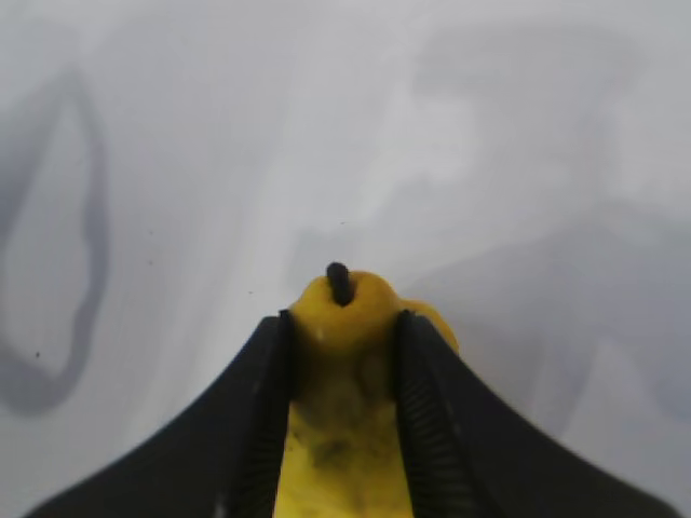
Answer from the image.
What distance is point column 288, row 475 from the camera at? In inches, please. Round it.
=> 5
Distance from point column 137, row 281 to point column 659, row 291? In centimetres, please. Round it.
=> 21
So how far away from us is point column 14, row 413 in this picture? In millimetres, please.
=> 232
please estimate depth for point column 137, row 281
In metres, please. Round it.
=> 0.25
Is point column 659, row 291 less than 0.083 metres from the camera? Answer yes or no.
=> No.
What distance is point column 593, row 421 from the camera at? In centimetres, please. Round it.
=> 17
